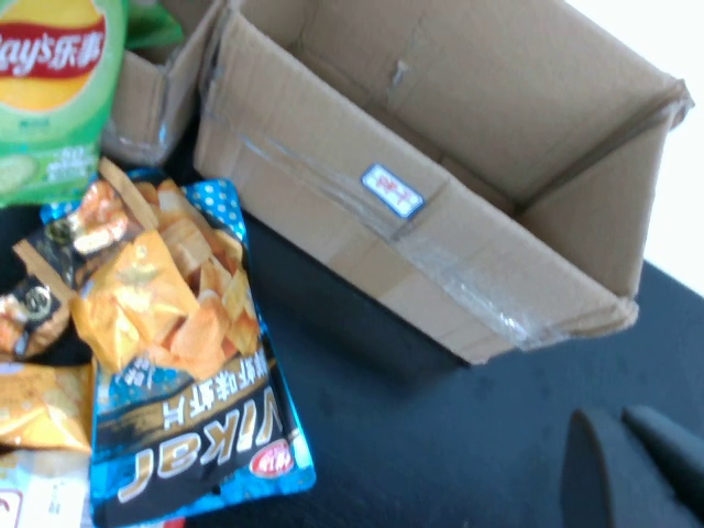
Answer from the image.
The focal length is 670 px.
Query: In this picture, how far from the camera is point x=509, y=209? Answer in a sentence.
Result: Point x=509, y=209 sits 25.1in from the camera.
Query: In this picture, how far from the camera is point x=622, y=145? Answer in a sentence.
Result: Point x=622, y=145 sits 19.7in from the camera.
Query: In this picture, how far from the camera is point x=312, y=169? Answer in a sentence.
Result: Point x=312, y=169 sits 16.8in from the camera.
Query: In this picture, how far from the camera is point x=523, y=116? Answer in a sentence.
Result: Point x=523, y=116 sits 21.8in from the camera.
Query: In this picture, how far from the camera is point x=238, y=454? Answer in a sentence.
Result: Point x=238, y=454 sits 17.3in from the camera.
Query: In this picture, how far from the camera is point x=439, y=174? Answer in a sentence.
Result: Point x=439, y=174 sits 14.8in from the camera.
